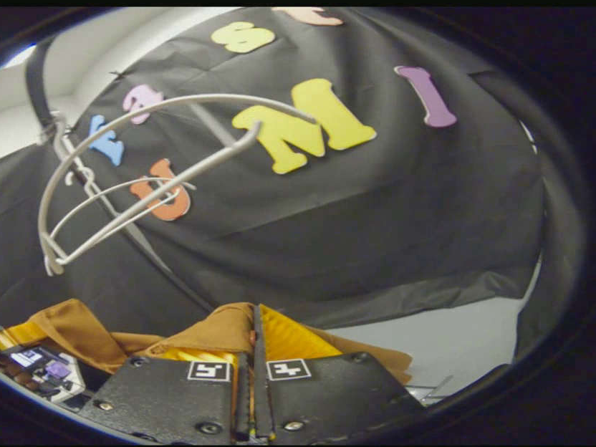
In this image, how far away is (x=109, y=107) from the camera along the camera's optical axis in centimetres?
47.5

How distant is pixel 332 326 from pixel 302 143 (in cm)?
106.6

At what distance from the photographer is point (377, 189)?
2.135ft

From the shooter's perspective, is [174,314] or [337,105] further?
[174,314]

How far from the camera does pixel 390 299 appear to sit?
933 mm

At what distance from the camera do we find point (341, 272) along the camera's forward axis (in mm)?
930

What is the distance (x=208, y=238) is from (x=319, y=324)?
834 millimetres

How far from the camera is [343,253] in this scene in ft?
2.817

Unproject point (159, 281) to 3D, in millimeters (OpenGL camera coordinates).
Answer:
(-569, -274, -740)

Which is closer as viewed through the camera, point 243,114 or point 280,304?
point 243,114

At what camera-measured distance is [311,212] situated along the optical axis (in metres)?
0.765

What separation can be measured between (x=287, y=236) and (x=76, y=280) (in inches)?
41.78

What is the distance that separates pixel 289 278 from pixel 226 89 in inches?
36.43

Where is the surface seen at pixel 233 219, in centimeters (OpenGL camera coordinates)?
(-25.3, 1.9, -83.0)

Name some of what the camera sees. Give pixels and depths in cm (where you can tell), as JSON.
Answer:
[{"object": "garment", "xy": [221, 330], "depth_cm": 9.5}, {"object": "hangers", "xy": [128, 176]}]

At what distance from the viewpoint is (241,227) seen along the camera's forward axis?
2.775ft

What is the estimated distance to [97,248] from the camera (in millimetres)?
604
